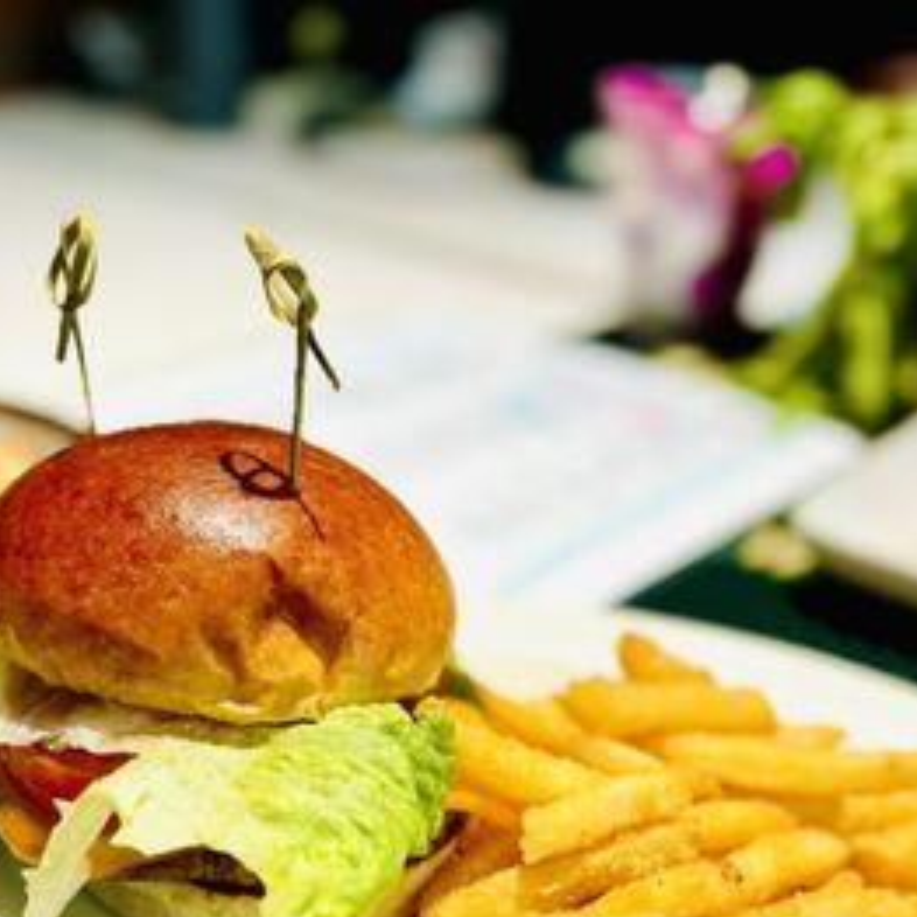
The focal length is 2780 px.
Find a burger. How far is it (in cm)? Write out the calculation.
Location: (201, 691)
Endpoints: (19, 481), (404, 915)
Apparent size = √((404 − 19)² + (915 − 481)²) = 580 px
Real size ≈ 12.5 cm
Distance from the camera = focal length × real size / apparent size = 2780 × 12.5 / 580 = 59.9 cm
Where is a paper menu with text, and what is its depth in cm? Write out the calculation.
Location: (533, 449)
Endpoints: (127, 386), (806, 491)
Apparent size = √((806 − 127)² + (491 − 386)²) = 687 px
Real size ≈ 23.4 cm
Distance from the camera = focal length × real size / apparent size = 2780 × 23.4 / 687 = 94.7 cm
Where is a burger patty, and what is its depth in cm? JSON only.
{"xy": [162, 866], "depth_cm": 59.5}
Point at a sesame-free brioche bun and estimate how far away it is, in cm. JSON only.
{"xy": [208, 575], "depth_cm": 59.3}
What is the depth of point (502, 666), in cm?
72.1
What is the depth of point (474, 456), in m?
0.935
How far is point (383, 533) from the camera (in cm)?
62.1
